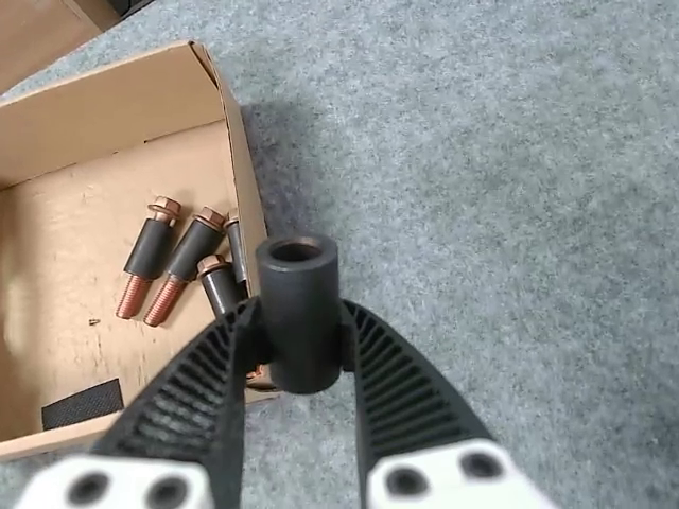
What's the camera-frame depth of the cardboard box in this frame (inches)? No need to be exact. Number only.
11
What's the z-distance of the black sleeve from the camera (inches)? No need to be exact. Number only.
5
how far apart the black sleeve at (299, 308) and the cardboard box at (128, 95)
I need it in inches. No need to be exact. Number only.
9
